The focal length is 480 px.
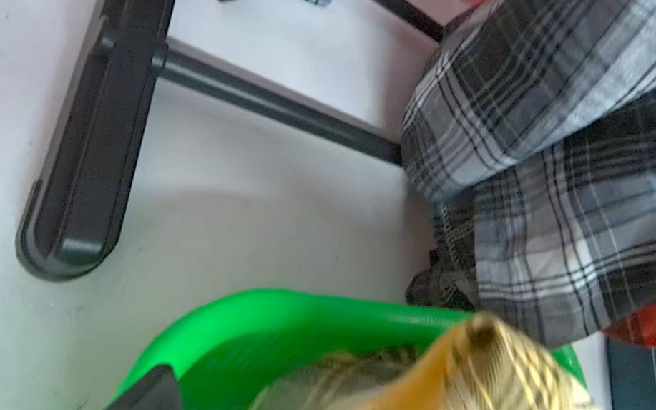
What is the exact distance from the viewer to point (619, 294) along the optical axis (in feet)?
0.92

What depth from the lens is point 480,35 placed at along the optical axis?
0.32m

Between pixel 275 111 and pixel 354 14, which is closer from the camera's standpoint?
pixel 275 111

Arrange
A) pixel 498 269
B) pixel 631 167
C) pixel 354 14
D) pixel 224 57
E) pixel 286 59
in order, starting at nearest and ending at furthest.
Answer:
1. pixel 631 167
2. pixel 498 269
3. pixel 224 57
4. pixel 286 59
5. pixel 354 14

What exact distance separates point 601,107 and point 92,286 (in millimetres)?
296

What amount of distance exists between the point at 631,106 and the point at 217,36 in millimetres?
300

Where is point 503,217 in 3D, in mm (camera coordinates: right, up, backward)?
(132, -9, -346)

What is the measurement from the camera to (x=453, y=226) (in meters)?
0.39

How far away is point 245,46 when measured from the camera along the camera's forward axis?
0.38 meters

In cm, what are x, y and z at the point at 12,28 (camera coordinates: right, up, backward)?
(-17.0, 9.3, -28.6)

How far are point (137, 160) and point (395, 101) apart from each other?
0.26 m

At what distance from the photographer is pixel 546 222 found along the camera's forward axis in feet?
1.03

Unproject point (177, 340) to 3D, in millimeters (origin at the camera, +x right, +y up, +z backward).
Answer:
(-58, -49, -219)

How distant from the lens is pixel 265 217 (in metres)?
0.36

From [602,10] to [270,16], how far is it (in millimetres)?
264

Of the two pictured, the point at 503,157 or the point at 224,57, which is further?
the point at 224,57

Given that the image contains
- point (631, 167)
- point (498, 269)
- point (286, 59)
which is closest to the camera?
point (631, 167)

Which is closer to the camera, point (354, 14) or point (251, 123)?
point (251, 123)

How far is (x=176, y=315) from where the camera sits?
1.031 ft

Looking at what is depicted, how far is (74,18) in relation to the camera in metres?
0.31

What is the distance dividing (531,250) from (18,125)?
31.2 cm

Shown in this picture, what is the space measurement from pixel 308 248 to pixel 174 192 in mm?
105

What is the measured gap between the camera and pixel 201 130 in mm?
343
